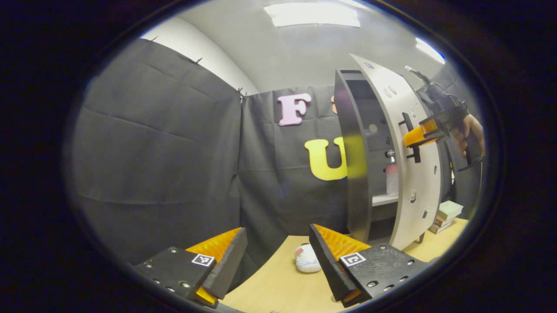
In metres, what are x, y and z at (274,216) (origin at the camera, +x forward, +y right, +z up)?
(0.958, -0.028, -0.496)

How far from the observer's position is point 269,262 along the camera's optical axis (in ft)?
1.610

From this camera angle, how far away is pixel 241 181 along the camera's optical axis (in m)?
1.051

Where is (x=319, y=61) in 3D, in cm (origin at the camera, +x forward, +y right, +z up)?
(180.2, 72.2, 193.3)

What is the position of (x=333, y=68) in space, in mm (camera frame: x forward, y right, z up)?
(1919, 1019, 1893)

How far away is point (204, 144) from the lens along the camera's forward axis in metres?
0.791

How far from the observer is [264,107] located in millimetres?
1180

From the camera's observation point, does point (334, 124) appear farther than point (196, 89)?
Yes

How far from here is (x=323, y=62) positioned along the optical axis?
1816 millimetres

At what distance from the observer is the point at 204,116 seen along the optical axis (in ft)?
2.637

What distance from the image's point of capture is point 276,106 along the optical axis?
116.1 cm

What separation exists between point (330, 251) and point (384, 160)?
2.655 ft

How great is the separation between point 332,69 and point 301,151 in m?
2.232

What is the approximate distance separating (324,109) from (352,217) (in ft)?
3.062

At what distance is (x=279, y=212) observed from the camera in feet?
3.129

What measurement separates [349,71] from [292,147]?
0.709 metres

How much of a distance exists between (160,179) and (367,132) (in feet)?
3.793

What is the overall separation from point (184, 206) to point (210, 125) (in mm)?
618

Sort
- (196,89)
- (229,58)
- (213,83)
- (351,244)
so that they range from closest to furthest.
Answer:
1. (351,244)
2. (196,89)
3. (213,83)
4. (229,58)

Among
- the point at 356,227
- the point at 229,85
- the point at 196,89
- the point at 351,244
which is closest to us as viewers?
the point at 351,244

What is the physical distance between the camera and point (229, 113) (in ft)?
3.518

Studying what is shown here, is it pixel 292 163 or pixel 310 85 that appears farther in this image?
pixel 310 85

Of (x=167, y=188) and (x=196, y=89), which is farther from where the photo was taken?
(x=196, y=89)
